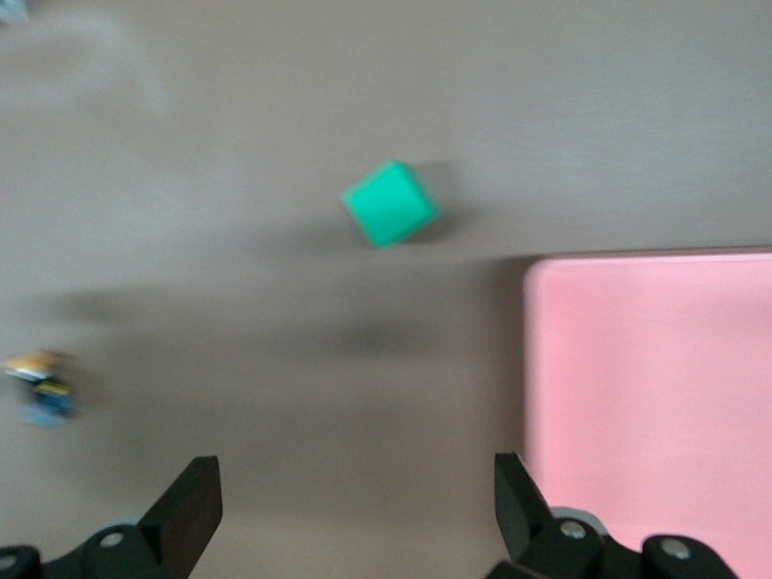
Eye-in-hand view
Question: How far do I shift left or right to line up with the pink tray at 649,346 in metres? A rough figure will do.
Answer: right: 0.21

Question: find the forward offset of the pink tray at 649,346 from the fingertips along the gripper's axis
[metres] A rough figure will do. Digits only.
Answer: 0.19

